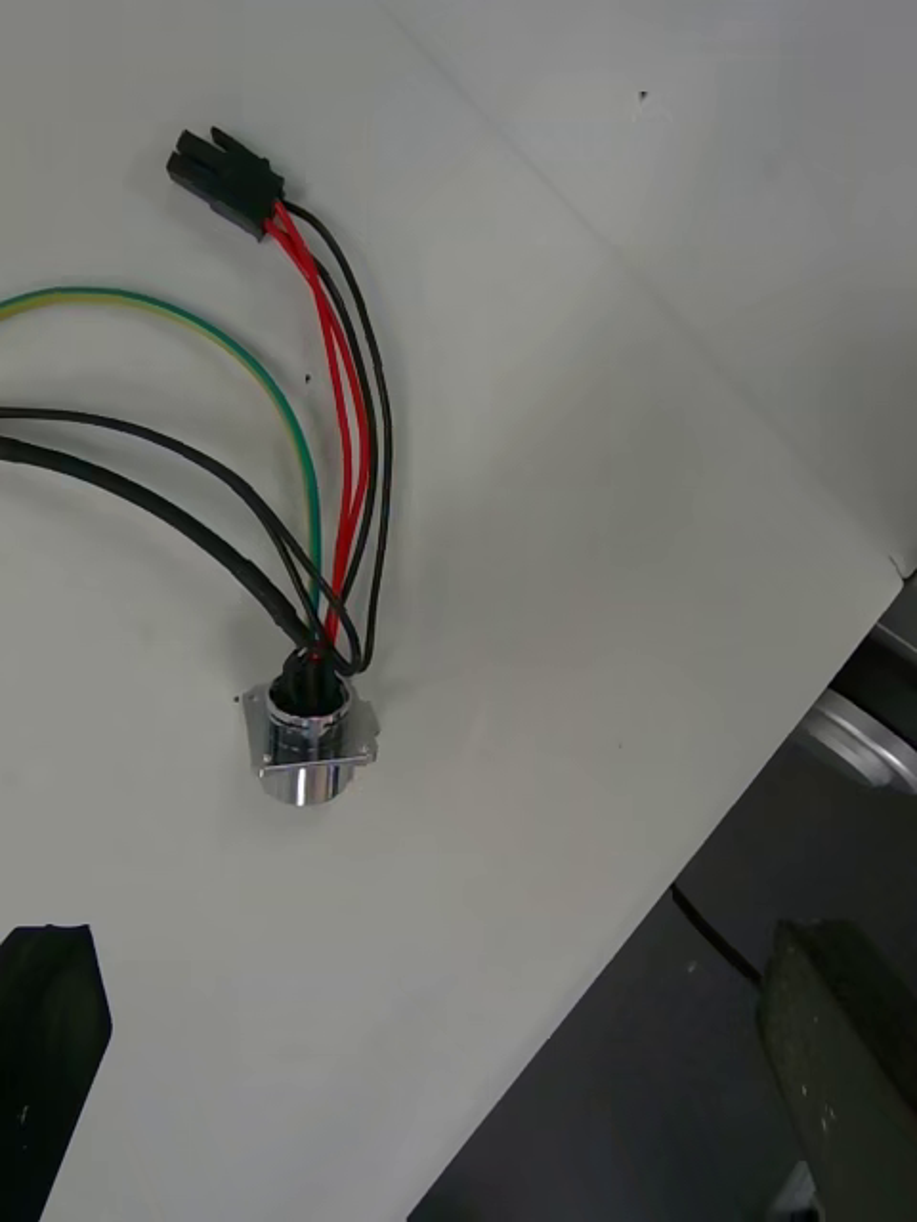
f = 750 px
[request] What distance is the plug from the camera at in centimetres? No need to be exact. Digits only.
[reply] 17
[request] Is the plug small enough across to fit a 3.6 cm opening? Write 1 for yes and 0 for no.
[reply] 1
